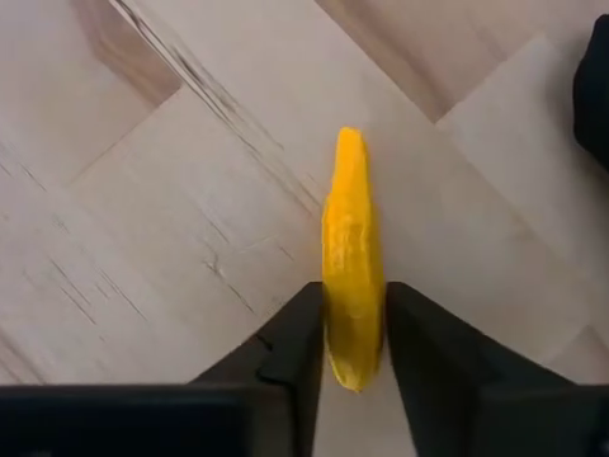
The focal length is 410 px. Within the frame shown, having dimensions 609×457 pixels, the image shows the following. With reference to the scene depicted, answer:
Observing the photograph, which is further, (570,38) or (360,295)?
(570,38)

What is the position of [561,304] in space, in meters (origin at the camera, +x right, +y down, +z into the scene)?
(0.072, 0.021, 0.111)

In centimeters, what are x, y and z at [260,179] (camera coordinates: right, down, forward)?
(-1.2, -1.4, 11.6)

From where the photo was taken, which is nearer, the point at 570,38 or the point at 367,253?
the point at 367,253

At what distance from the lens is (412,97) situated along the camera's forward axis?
0.12m

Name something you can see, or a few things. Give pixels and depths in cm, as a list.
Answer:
- small yellow banana [352, 259]: 9.7 cm
- bench [107, 229]: 11.6 cm

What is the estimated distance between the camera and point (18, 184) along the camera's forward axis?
0.385 ft

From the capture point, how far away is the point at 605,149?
104 millimetres

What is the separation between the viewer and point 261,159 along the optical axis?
0.12 meters

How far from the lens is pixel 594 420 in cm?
3.5

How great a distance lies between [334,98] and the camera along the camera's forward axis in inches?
4.66

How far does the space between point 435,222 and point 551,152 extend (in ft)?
0.13

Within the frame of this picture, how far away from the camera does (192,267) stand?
0.375ft

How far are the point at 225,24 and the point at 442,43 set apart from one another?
64 millimetres

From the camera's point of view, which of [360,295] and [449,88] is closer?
[360,295]

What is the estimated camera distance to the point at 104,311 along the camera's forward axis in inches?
4.47

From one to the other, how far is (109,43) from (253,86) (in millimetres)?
43

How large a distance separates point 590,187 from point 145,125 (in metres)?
0.13
